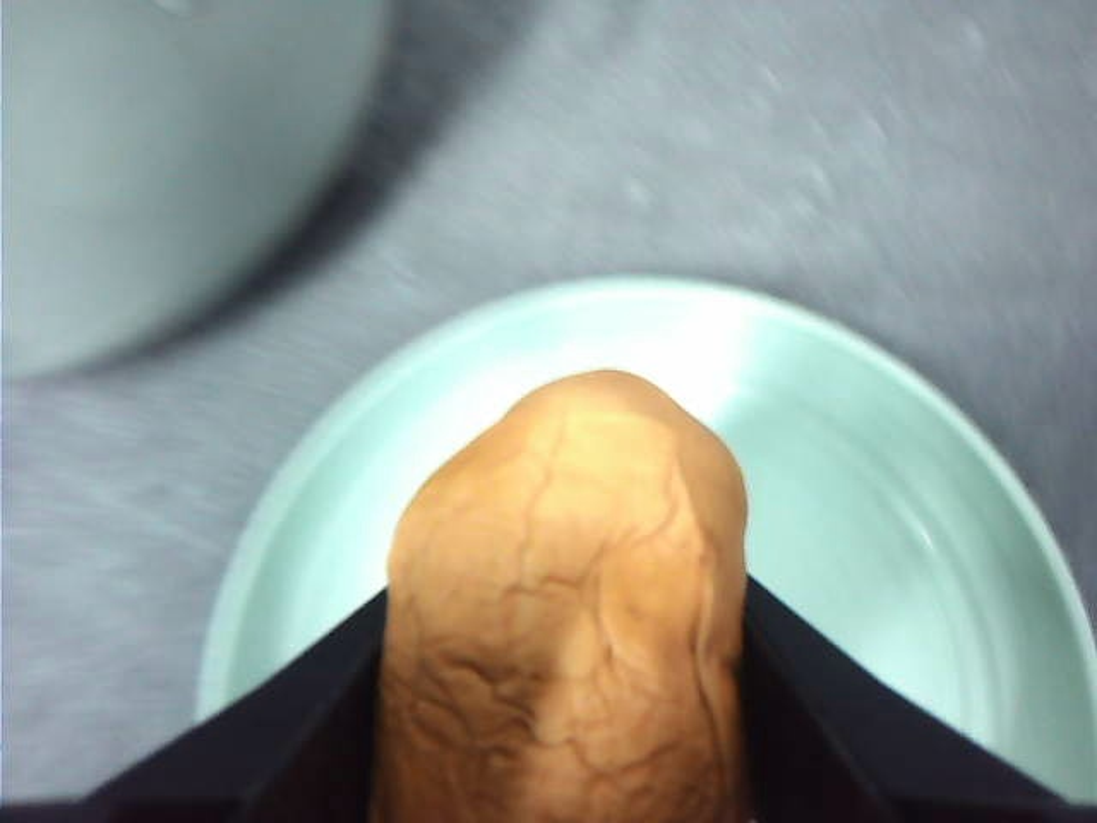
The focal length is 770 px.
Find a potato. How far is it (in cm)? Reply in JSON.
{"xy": [569, 575], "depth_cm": 8.6}
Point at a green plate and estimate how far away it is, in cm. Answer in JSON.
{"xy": [897, 532], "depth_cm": 18.8}
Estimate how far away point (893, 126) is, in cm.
22.6
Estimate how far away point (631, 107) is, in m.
0.247
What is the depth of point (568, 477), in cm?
9.1
